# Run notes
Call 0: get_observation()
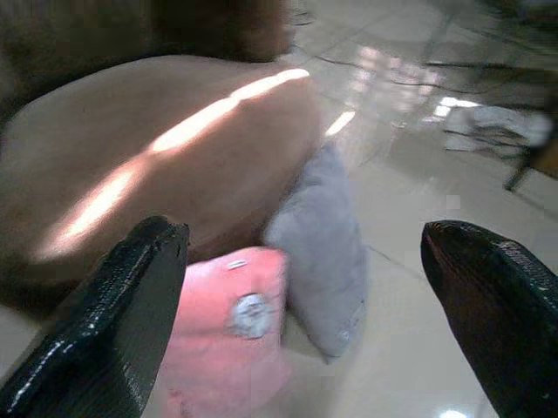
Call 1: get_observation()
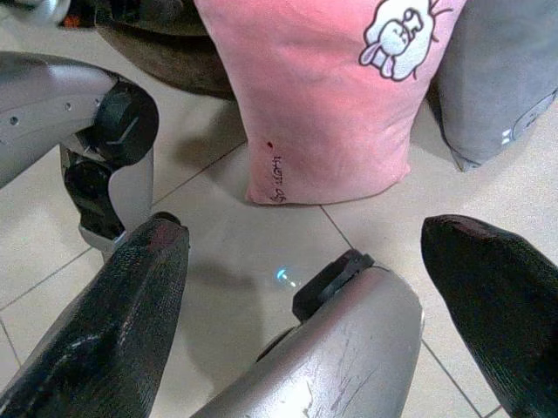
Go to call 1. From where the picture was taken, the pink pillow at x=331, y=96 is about 37.4 cm away.
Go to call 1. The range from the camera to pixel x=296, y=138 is 43.7 cm.
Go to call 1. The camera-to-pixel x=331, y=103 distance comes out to 38.1 cm.
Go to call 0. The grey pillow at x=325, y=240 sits 59.7 cm from the camera.
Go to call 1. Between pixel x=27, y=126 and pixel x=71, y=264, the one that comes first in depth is pixel x=27, y=126.
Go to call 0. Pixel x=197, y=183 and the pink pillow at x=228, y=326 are 22.1 cm apart.
